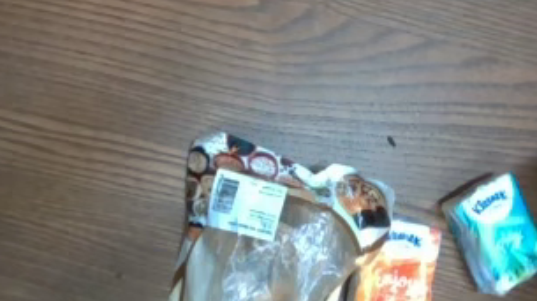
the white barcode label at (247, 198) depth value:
15 in
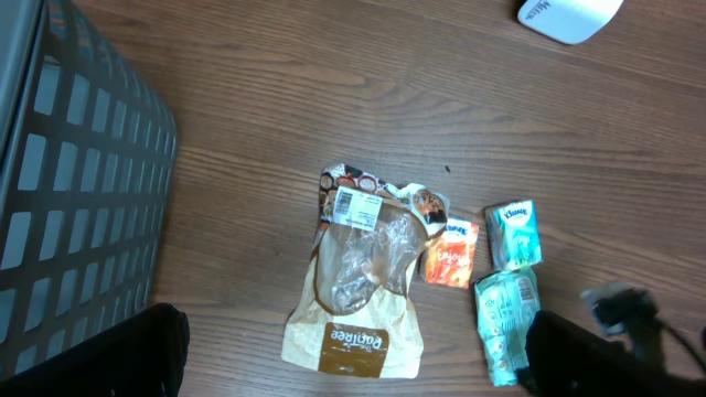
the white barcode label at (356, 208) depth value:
15 in
